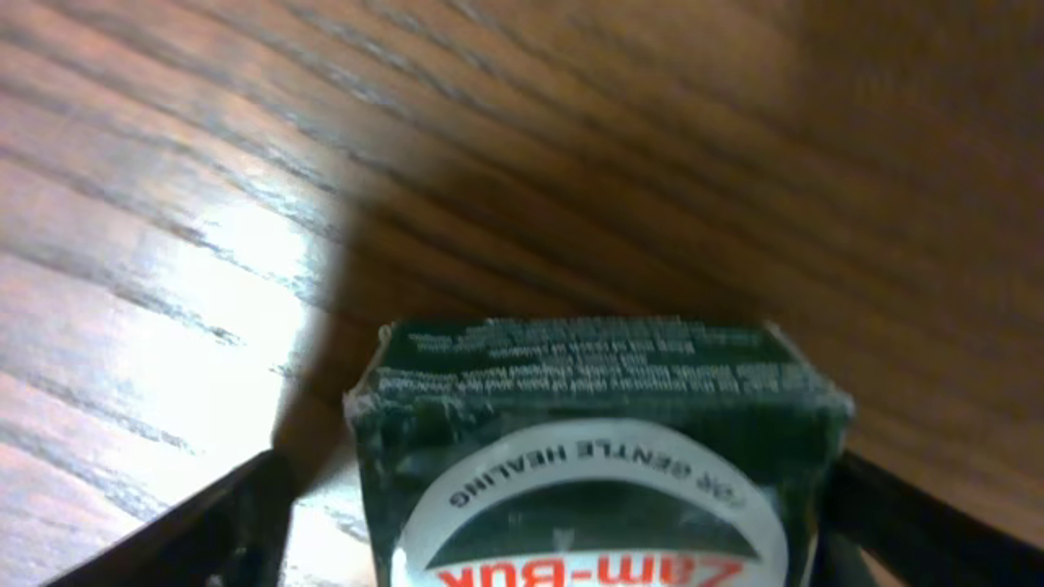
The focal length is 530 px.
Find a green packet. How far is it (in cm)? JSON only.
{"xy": [599, 450], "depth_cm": 6.6}
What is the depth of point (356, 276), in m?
0.083
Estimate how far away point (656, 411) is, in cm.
6.5
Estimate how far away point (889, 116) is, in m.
0.075
